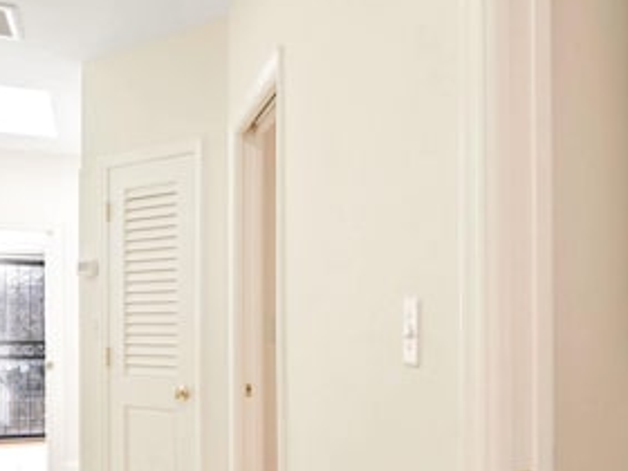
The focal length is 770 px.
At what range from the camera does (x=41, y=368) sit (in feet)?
29.1

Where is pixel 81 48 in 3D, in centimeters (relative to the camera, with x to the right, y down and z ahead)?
(-109, -89, 414)

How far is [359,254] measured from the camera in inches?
68.9

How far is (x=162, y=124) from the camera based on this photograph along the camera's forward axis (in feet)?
12.9

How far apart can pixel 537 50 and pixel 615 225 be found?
0.30 m

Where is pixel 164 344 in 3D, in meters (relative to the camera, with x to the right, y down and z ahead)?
(-0.68, 0.52, 3.77)

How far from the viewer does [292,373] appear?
2273 mm

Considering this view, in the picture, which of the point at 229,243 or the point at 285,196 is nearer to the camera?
the point at 285,196

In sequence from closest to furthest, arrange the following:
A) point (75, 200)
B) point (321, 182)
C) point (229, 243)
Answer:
point (321, 182) → point (229, 243) → point (75, 200)

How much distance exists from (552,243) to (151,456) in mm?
3042

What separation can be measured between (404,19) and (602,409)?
84 centimetres

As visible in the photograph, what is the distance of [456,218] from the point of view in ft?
4.09

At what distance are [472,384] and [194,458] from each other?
8.81 ft

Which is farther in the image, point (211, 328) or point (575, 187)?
point (211, 328)

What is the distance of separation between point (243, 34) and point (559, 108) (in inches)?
91.0

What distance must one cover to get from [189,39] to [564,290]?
10.1 feet

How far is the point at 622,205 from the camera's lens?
3.87 ft

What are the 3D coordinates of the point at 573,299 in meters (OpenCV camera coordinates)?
(0.40, 0.10, 1.14)

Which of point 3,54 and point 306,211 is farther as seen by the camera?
point 3,54

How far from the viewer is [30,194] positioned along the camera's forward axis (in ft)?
21.5

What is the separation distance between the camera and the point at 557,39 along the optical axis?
1.18 metres

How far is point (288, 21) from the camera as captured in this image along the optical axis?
8.17ft

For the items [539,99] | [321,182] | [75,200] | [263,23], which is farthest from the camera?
[75,200]
